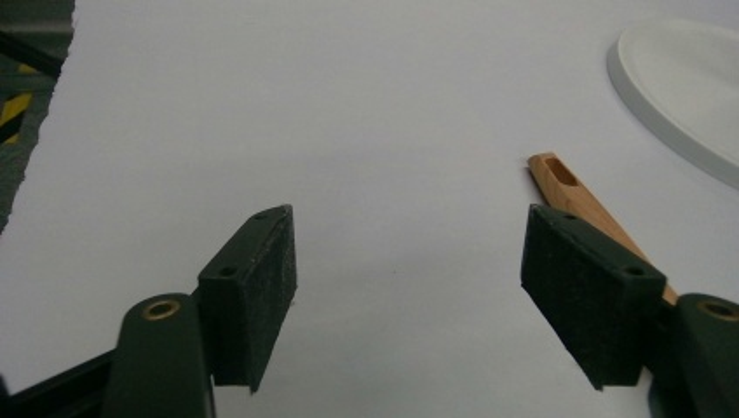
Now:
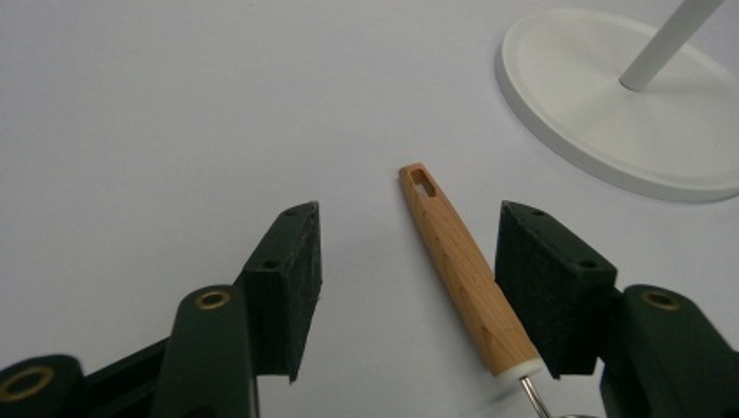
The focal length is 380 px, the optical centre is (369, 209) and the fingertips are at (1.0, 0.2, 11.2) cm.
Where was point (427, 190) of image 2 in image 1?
[562, 180]
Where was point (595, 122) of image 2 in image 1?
[725, 129]
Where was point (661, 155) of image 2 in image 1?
out of view
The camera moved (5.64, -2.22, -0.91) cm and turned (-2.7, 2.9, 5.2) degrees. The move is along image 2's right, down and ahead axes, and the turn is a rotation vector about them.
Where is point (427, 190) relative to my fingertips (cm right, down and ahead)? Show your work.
In image 1: (562, 180)
Lens distortion: small
Corrected for the turn = (562, 180) rotated by (2.7, -2.9, -5.2) degrees = (535, 147)
Parallax in x = 535 - 427 = 108 px
Pixels from centre = 535 - 369 = 166 px
Depth = (focal length * move right - pixels from centre * move ahead) / parallax = (380 * 5.64 - 166 * (-0.91)) / 108 = (2143.2 - (-151.06)) / 108 = 2294.26 / 108 = 21.2 cm
Right of the camera = (x - centre x) * depth / focal length = (427 - 369) * 21.2 / 380 = 3.2 cm
Down from the camera = (y - centre y) * depth / focal length = (190 - 209) * 21.2 / 380 = -1.1 cm
Offset = (right, down, depth) - fingertips = (3.2, -1.1, 21.2) - (1.0, 0.2, 11.2) = (2.2, -1.3, 10.0) cm
Would closing now pinch that exact spot? no
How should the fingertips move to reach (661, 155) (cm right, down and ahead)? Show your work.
In image 1: out of view, so can't triangulate
Depth ≈ 24.8 cm
Right of the camera ≈ 19.3 cm
Down from the camera ≈ -3.5 cm
Offset = (right, down, depth) - fingertips = (19.3, -3.5, 24.8) - (1.0, 0.2, 11.2) = (18.3, -3.7, 13.6) cm
Would closing now pinch that exact spot? no
